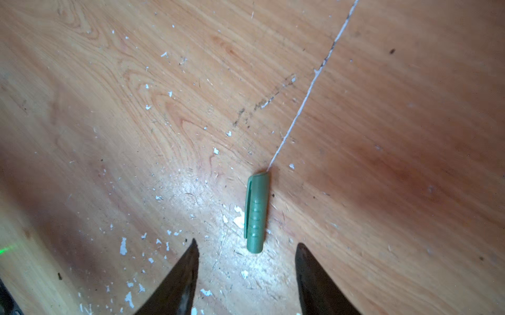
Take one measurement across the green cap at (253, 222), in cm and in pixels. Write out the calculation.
Real span ≈ 5.7 cm
Edge pixels: (251, 252), (259, 173)
Span in pixels = sqrt((259 - 251)^2 + (252 - 173)^2) = 79 px
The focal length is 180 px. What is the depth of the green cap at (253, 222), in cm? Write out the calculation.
Depth = focal length * real span / span in pixels = 180 * 5.7 / 79 = 13.0 cm
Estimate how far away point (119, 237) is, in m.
0.191
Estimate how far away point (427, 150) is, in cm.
10.9
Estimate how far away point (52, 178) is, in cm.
21.8
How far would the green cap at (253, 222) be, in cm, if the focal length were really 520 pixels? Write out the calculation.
Depth = focal length * real span / span in pixels = 520 * 5.7 / 79 = 37.5 cm
